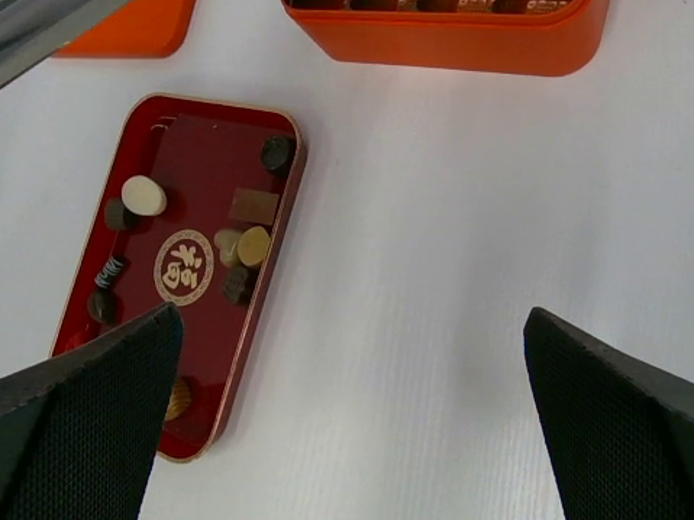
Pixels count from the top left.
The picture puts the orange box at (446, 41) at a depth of 31.0cm.
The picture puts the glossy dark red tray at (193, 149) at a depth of 42.8cm.
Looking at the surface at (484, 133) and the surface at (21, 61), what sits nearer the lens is the surface at (21, 61).
